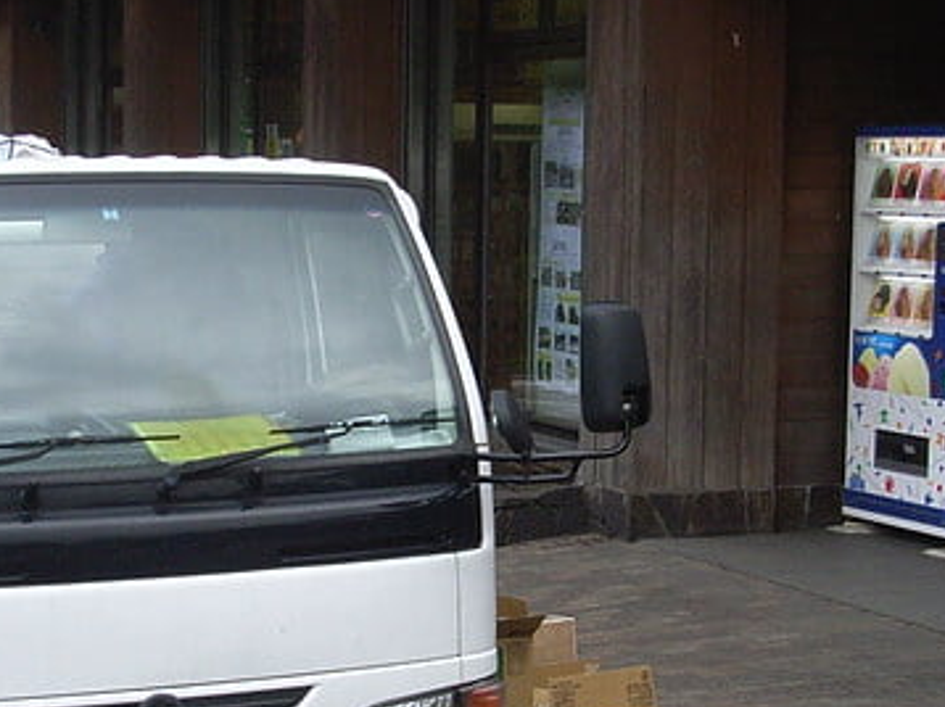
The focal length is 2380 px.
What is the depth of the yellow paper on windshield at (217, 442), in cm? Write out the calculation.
Endpoints: (144, 444), (283, 435)
True size ≈ 33.6 cm
Size in the image = √((283 - 144)² + (444 - 435)²) = 139 px
Distance from the camera = focal length × true size / size in the image = 2380 × 33.6 / 139 = 575.3 cm
